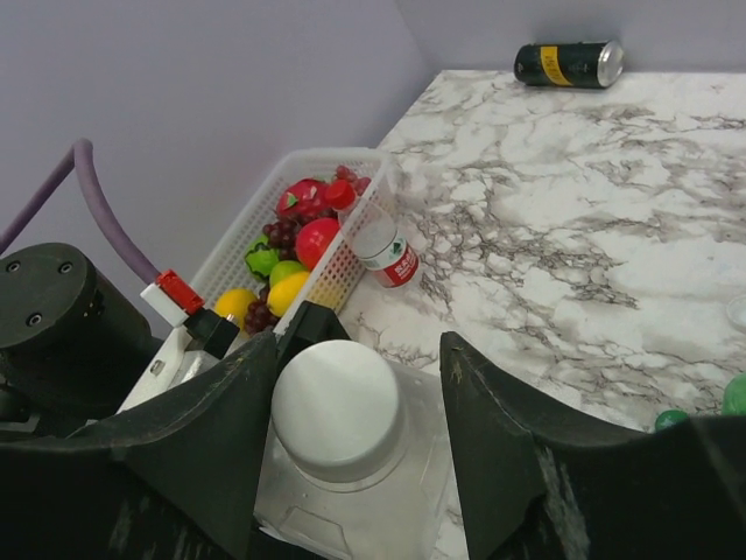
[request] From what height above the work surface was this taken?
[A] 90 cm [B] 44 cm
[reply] B
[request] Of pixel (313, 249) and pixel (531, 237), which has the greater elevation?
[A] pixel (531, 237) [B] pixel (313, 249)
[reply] B
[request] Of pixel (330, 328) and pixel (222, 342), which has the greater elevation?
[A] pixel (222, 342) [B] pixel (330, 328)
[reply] A
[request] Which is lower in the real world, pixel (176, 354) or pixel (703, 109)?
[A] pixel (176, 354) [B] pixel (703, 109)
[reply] B
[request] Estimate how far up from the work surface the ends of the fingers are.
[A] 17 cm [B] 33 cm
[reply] B
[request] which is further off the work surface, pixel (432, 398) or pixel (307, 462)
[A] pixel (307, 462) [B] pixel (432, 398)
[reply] A
